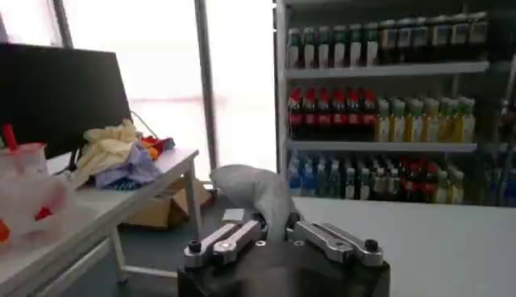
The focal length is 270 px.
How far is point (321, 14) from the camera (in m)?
1.47
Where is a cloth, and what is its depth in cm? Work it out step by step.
Location: (111, 140)
Edges: (78, 161), (135, 129)
Size in the image = sqrt((135 - 78)**2 + (161 - 129)**2) = 65 px
Actual size ~ 21.8 cm
Distance from the camera = focal length * actual size / size in the image = 270 * 21.8 / 65 = 90.6 cm
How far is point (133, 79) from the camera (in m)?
2.21
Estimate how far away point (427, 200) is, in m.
1.32
